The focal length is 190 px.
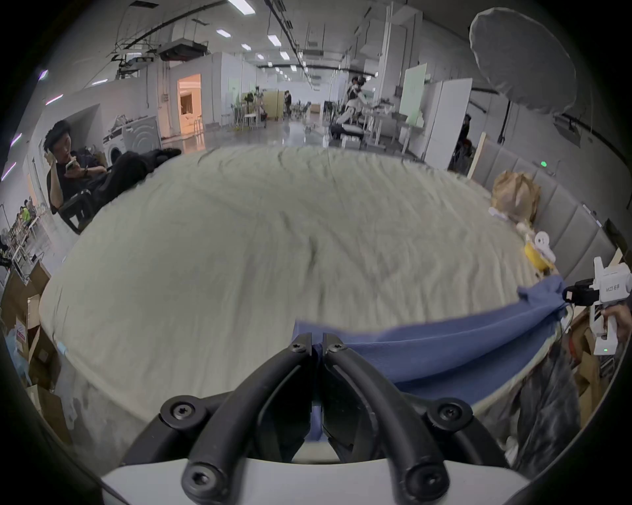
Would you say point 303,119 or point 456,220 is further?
point 303,119

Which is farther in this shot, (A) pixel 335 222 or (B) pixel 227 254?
(A) pixel 335 222

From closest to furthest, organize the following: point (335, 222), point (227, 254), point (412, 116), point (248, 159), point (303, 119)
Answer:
point (227, 254) → point (335, 222) → point (248, 159) → point (412, 116) → point (303, 119)

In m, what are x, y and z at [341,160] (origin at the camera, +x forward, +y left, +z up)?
(0.758, -0.113, 0.411)

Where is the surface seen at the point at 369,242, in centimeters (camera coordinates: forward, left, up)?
(35.4, -10.4, 2.2)

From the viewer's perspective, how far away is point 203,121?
462.8 centimetres

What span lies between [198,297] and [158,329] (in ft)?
0.261

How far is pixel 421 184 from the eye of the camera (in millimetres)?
671

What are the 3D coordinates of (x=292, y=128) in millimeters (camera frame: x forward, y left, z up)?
(4411, 651, 3438)

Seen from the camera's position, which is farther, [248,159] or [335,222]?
[248,159]

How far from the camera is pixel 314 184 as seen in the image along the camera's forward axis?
0.529m

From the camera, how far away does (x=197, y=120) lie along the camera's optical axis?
4.501 m

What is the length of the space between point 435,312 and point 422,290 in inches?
1.75

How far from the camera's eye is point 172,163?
0.705 meters

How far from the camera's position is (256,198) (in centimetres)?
44.4

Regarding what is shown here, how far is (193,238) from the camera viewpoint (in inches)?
12.66

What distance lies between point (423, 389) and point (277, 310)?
0.207 metres

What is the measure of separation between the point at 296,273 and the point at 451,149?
320.1cm

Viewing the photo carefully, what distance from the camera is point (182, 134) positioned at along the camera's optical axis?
4.391 meters

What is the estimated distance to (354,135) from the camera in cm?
331.5

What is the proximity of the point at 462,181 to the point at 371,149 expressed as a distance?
9.305 feet

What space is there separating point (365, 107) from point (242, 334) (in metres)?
4.575

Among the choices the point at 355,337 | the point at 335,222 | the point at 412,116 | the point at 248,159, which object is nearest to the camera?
the point at 355,337
